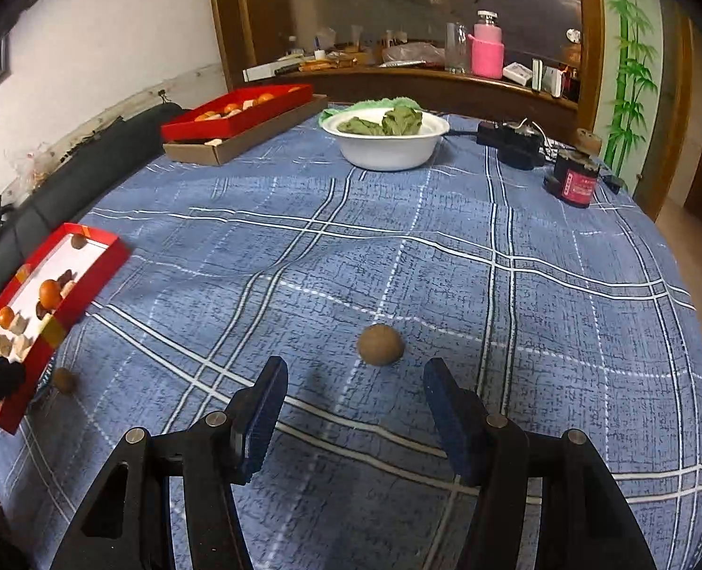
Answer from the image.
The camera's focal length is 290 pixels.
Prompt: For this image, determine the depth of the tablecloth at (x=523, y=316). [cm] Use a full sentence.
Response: The depth of the tablecloth at (x=523, y=316) is 16.2 centimetres.

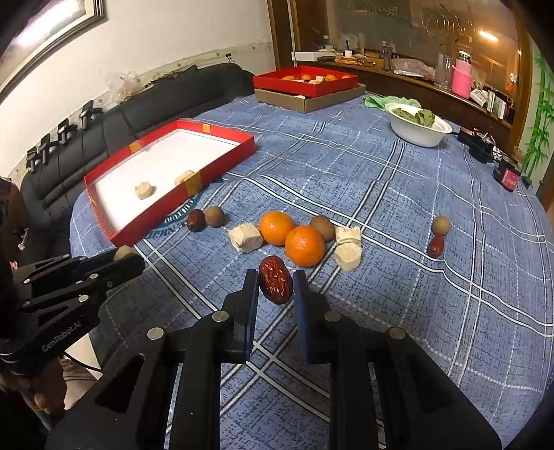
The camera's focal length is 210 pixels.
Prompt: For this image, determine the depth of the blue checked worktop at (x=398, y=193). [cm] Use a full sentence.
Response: The depth of the blue checked worktop at (x=398, y=193) is 23.3 centimetres.

